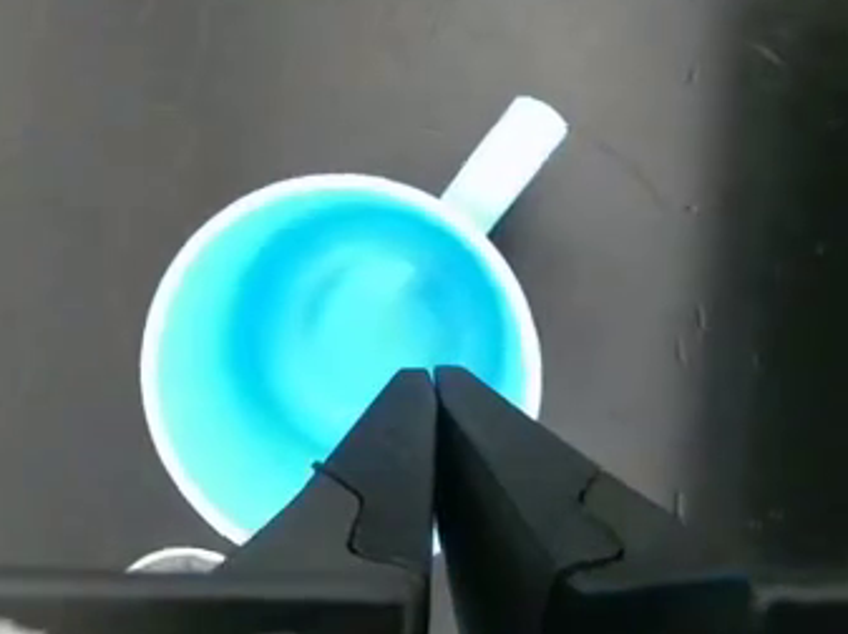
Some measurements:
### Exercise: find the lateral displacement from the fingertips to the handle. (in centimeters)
right by 2.5 centimeters

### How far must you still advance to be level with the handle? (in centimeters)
8.0 centimeters

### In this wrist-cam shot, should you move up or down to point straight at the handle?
up

